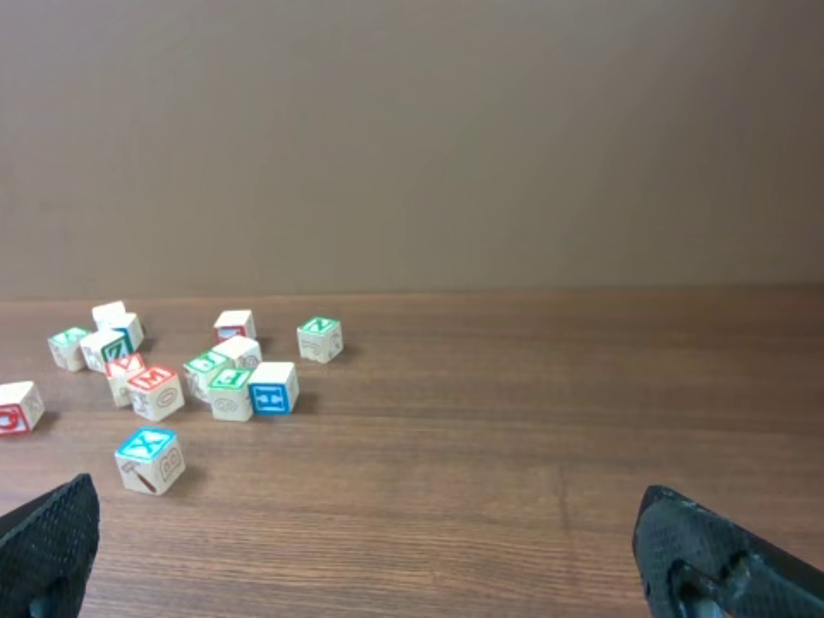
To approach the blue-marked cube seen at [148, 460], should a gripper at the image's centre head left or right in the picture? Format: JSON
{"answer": "left"}

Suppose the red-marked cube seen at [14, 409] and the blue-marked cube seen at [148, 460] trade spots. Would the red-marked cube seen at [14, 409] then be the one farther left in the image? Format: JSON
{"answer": "no"}

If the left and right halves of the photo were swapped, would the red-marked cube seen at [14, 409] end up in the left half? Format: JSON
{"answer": "no"}

